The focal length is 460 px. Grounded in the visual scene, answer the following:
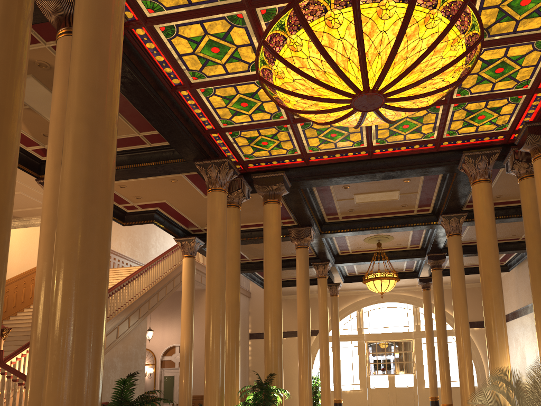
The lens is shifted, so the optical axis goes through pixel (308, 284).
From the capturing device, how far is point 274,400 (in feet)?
25.3

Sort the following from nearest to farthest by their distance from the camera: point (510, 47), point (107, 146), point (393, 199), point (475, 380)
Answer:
point (107, 146) → point (510, 47) → point (393, 199) → point (475, 380)

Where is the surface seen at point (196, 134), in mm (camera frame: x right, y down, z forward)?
(-1880, -2530, 7708)

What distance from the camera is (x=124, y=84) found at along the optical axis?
606cm

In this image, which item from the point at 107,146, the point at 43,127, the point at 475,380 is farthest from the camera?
the point at 475,380

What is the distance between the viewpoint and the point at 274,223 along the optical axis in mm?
8845

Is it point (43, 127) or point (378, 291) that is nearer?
point (43, 127)

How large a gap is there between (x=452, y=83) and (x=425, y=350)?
1874 centimetres

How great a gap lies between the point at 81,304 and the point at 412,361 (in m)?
22.0

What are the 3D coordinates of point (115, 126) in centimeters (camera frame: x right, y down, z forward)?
(-142, -116, 337)

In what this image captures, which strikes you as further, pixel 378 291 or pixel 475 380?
pixel 475 380

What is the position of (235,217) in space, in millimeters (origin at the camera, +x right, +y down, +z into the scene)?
(-1412, -1336, 9043)

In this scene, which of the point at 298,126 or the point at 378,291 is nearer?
the point at 298,126

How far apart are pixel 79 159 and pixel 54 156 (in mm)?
1315

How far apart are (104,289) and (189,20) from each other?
3.87 m

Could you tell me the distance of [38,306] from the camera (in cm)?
392

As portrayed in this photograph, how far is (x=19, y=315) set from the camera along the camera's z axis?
1376 centimetres

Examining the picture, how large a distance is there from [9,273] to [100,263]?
519 inches

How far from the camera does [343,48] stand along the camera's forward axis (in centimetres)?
536

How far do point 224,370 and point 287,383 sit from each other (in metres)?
17.2

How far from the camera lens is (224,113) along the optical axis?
734cm

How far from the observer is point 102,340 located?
3079mm

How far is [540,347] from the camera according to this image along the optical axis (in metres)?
7.73
